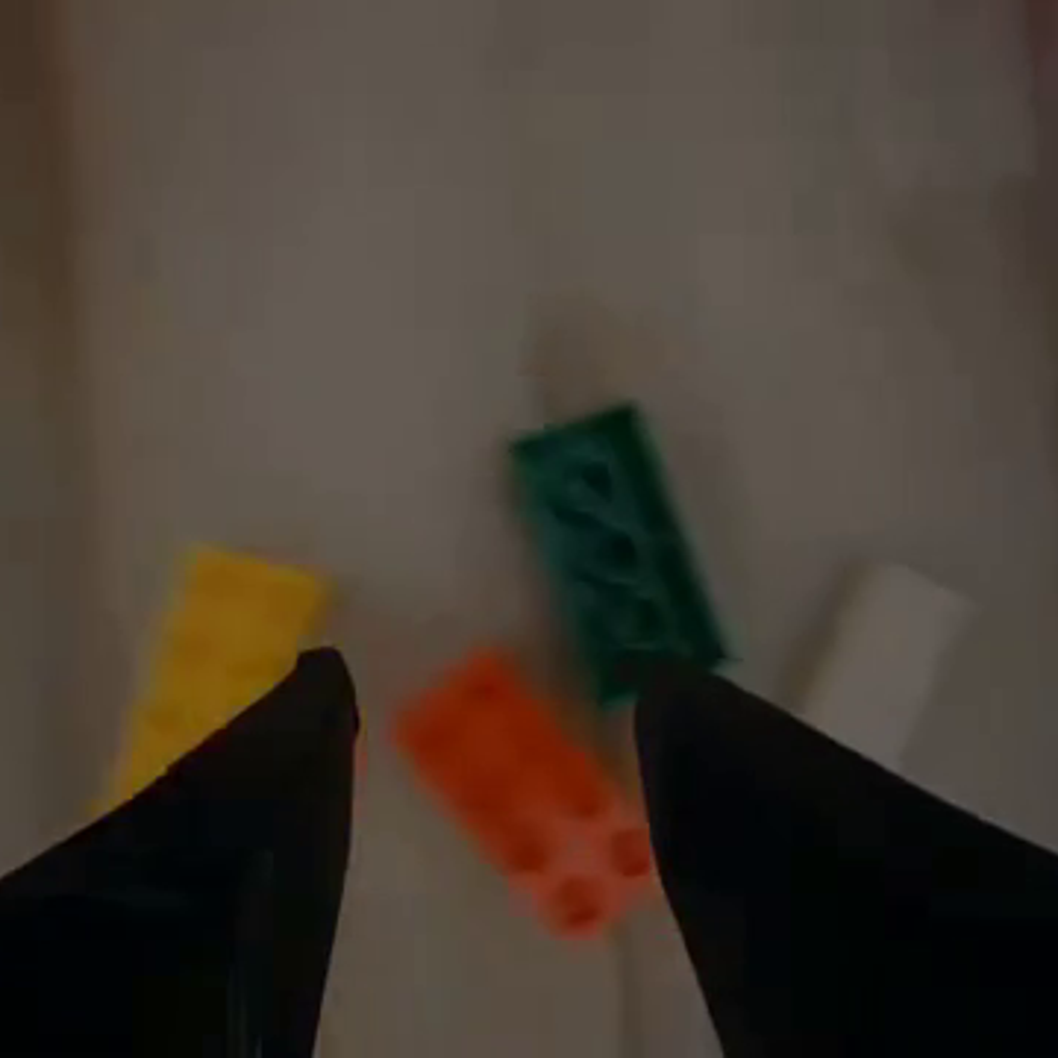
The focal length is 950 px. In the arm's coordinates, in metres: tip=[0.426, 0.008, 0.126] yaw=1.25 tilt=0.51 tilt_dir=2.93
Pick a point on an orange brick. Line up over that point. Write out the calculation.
Orange brick: at (524, 792)
Going straight down, the gripper lands at: (496, 695)
Gap right in the image ≈ 0.006 m
Gap up in the image ≈ -0.021 m
Image right, in the arm's axes = (cos(yaw), sin(yaw)) = (cos(1.25), sin(1.25)) = (0.315, 0.949)
Image up, in the arm's axes = (-sin(yaw), cos(yaw)) = (-0.949, 0.315)
Move = gap right × image right + gap up × image up = 0.006 × (0.315, 0.949) + (-0.021) × (-0.949, 0.315) = (0.022, -0.001) m
New position = tip + move = (0.426, 0.008) + (0.022, -0.001) = (0.448, 0.007) m
Length of the move = √(0.022² + (-0.001)²) = 0.022 m
Lined up to begin with (within 0.02 m)? 0.022 ≥ 0.02, so no
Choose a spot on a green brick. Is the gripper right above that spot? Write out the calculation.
Green brick: at (624, 551)
Going straight down, the gripper lands at: (496, 695)
Gap right in the image ≈ 0.028 m
Gap up in the image ≈ 0.032 m
Image right, in the arm's axes = (cos(yaw), sin(yaw)) = (cos(1.25), sin(1.25)) = (0.315, 0.949)
Image up, in the arm's axes = (-sin(yaw), cos(yaw)) = (-0.949, 0.315)
Move = gap right × image right + gap up × image up = 0.028 × (0.315, 0.949) + 0.032 × (-0.949, 0.315) = (-0.022, 0.037) m
New position = tip + move = (0.426, 0.008) + (-0.022, 0.037) = (0.404, 0.045) m
Length of the move = √((-0.022)² + 0.037²) = 0.043 m
Lined up (within 0.02 m)? 0.043 ≥ 0.02, so no
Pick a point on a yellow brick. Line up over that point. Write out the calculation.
Yellow brick: at (221, 662)
Going straight down, the gripper lands at: (496, 695)
Gap right in the image ≈ -0.061 m
Gap up in the image ≈ 0.007 m
Image right, in the arm's axes = (cos(yaw), sin(yaw)) = (cos(1.25), sin(1.25)) = (0.315, 0.949)
Image up, in the arm's axes = (-sin(yaw), cos(yaw)) = (-0.949, 0.315)
Move = gap right × image right + gap up × image up = -0.061 × (0.315, 0.949) + 0.007 × (-0.949, 0.315) = (-0.026, -0.056) m
New position = tip + move = (0.426, 0.008) + (-0.026, -0.056) = (0.400, -0.048) m
Length of the move = √((-0.026)² + (-0.056)²) = 0.062 m
Lined up to begin with (within 0.02 m)? 0.062 ≥ 0.02, so no
